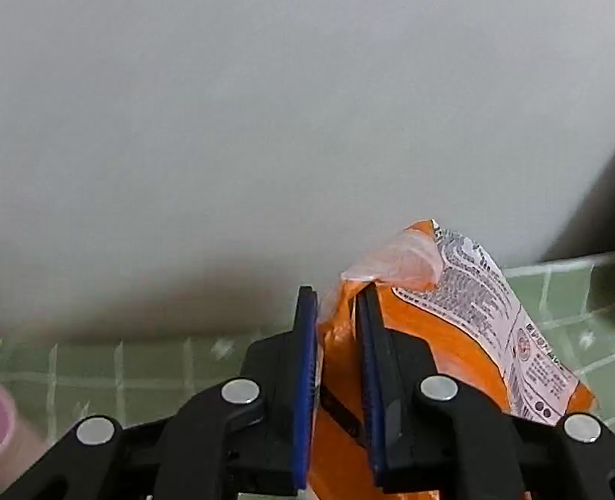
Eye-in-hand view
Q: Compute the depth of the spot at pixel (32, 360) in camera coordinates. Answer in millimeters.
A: 287 mm
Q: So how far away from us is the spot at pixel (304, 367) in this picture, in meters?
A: 0.090 m
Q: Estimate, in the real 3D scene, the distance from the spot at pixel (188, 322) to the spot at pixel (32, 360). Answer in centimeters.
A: 12.2 cm
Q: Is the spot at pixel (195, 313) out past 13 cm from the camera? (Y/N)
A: Y
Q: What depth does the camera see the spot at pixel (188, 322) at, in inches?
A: 12.6 in
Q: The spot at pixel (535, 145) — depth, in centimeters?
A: 27.9 cm
